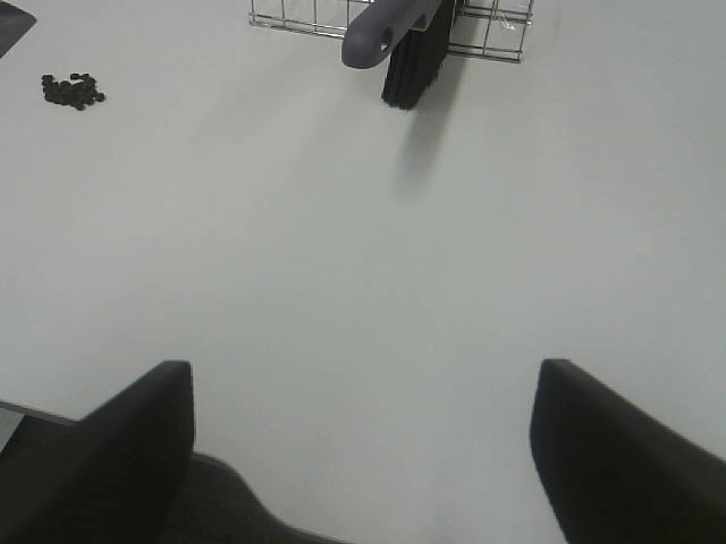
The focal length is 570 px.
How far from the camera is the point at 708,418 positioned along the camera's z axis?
352 millimetres

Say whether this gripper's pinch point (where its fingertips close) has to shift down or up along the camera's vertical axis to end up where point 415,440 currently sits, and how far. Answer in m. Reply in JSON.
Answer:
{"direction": "down", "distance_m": 0.081}

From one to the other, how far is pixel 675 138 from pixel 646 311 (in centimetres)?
19.7

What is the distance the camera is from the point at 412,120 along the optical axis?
521 millimetres

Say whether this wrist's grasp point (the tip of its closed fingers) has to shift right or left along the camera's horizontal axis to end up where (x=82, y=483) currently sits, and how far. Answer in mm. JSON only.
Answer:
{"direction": "left", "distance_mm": 37}

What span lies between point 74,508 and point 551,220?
16.66 inches

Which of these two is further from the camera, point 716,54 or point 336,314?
point 716,54

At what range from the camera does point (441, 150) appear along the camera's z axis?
1.630 ft

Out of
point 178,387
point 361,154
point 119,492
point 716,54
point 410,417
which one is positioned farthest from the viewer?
point 716,54

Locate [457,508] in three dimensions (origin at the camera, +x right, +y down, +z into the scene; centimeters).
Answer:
(5.3, 14.3, 31.8)

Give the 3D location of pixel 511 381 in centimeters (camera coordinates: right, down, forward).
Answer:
(9.5, 8.3, 36.5)

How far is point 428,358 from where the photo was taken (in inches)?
14.69

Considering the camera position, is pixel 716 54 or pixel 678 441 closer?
pixel 678 441

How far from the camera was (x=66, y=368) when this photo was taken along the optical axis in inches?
14.42

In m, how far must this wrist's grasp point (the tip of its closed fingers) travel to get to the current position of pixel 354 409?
0.241

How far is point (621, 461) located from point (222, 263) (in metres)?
0.362

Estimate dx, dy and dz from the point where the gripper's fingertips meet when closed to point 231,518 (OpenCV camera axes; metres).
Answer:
(-0.072, 0.115, 0.193)

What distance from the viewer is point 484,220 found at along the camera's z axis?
447 mm

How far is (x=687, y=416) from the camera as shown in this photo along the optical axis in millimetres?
353

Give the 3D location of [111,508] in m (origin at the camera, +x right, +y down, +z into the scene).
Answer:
(-0.036, 0.037, 0.083)

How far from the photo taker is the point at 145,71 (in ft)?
1.829

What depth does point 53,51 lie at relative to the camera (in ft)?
1.887

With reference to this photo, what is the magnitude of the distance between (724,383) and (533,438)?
0.317 m

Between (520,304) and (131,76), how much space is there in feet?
1.385

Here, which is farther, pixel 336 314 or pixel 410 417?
pixel 336 314

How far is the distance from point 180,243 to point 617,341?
12.54 inches

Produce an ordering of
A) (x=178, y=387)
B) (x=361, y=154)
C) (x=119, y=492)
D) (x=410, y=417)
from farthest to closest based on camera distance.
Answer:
(x=361, y=154) → (x=410, y=417) → (x=178, y=387) → (x=119, y=492)
